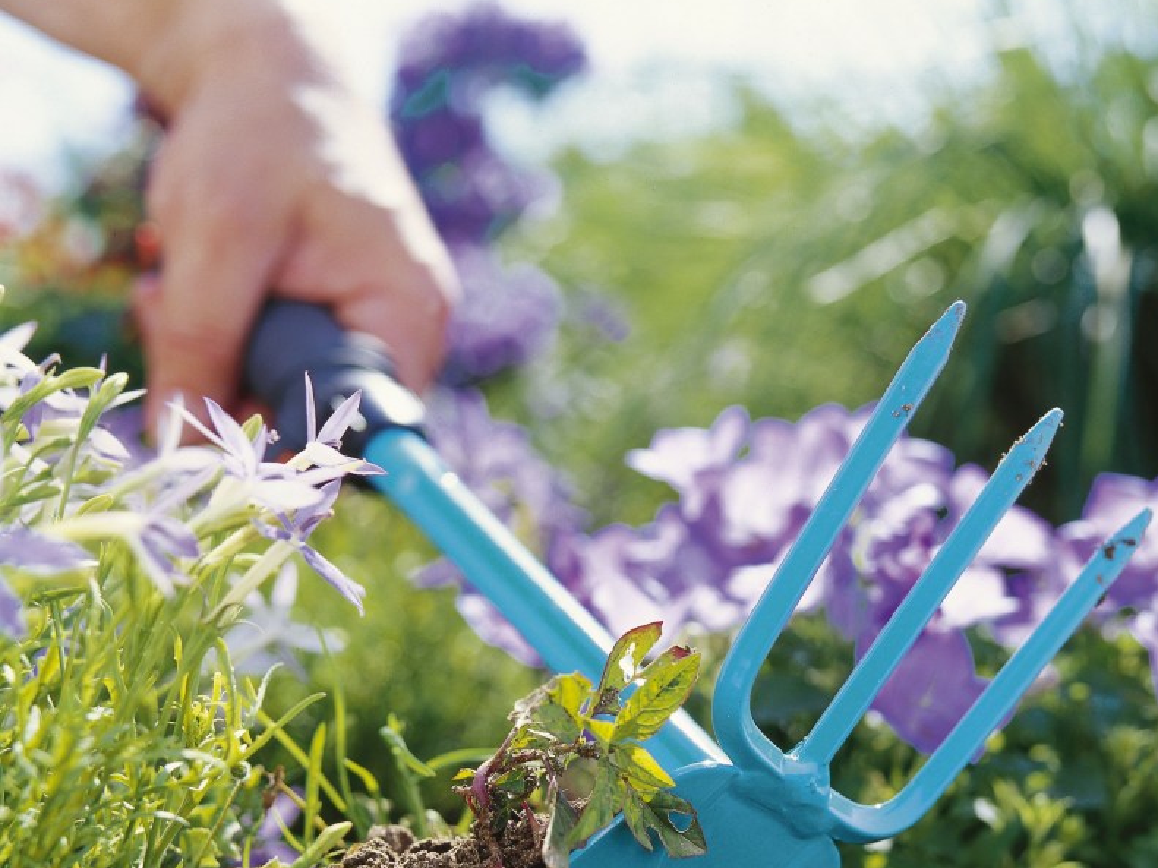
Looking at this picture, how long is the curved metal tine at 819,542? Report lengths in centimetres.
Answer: 12.1
